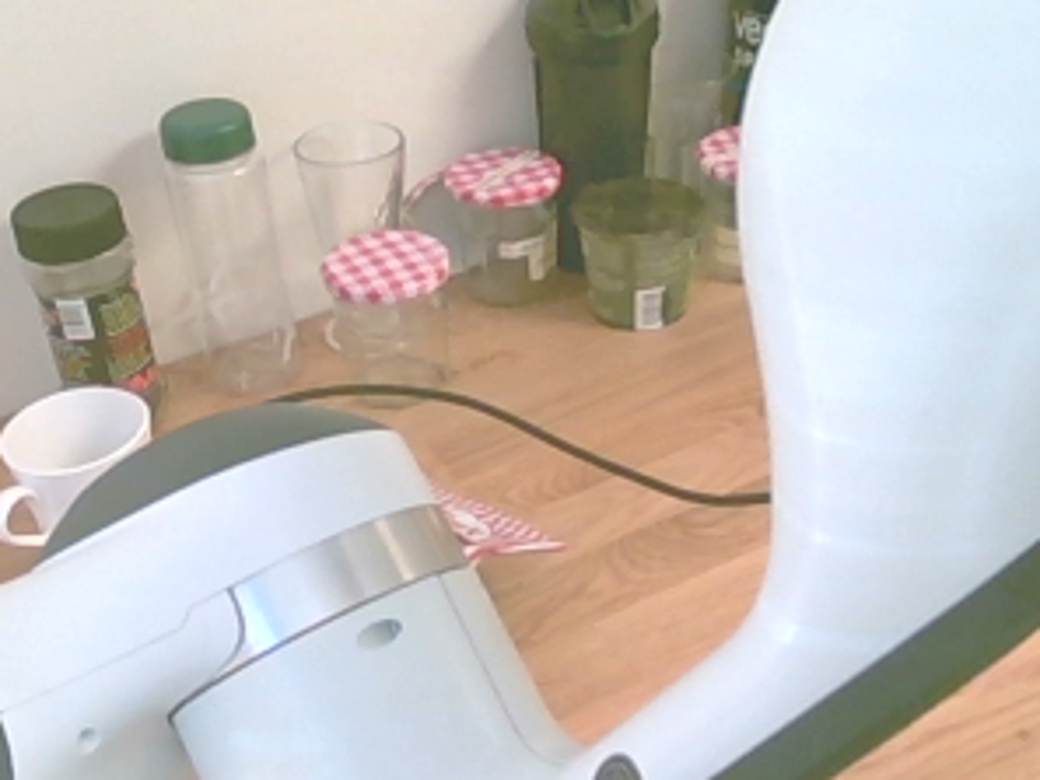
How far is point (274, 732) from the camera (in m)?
0.35
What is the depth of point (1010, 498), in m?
0.25
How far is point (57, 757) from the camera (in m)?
0.33
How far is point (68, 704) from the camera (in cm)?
33.5
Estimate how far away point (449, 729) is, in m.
0.35
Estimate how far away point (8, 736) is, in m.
0.33
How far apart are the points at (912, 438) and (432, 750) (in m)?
0.16
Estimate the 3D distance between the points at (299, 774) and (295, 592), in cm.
4.6
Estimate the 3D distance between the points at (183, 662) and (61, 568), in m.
0.04
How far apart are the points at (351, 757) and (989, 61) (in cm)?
22.0
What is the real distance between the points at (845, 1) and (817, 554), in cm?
10.2
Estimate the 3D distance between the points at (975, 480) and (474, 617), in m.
0.16
